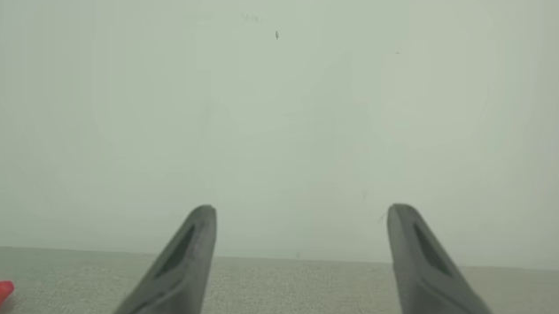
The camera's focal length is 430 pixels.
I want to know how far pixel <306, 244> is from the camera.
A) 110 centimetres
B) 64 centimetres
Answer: B) 64 centimetres
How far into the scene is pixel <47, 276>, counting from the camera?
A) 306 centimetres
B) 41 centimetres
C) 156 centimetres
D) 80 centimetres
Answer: B) 41 centimetres
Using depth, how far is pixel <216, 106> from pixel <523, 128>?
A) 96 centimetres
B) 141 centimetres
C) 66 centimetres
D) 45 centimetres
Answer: D) 45 centimetres
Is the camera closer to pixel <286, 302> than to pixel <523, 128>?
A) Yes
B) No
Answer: A) Yes
